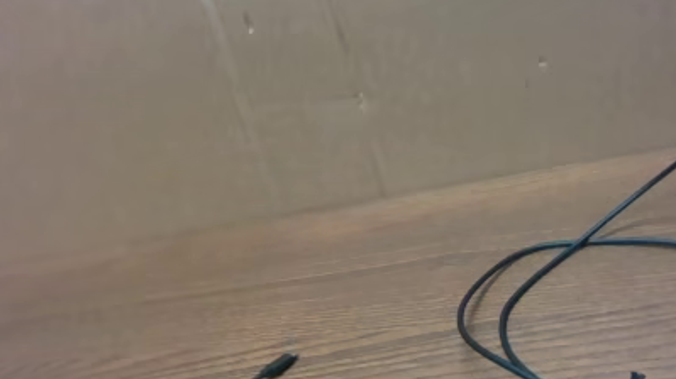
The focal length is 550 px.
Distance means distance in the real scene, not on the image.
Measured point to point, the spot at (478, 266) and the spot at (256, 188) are 335 mm apart.
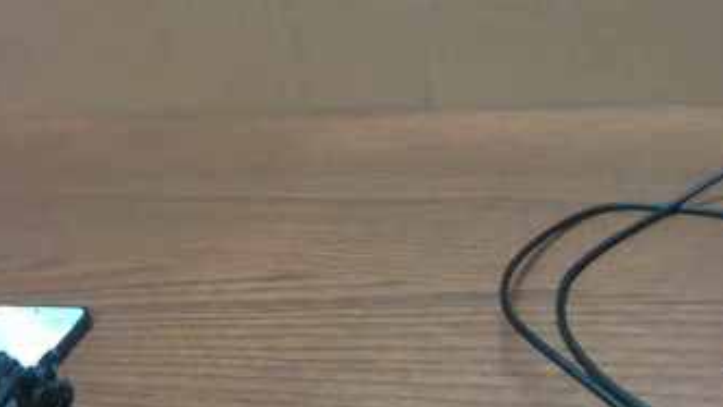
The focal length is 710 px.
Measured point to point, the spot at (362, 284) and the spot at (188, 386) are 115 mm apart.
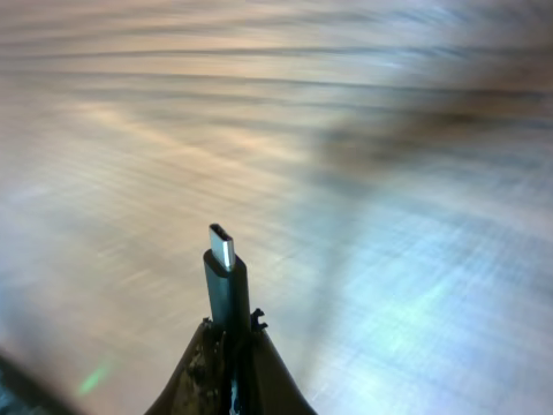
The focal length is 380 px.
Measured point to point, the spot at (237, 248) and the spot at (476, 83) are 102 mm apart.
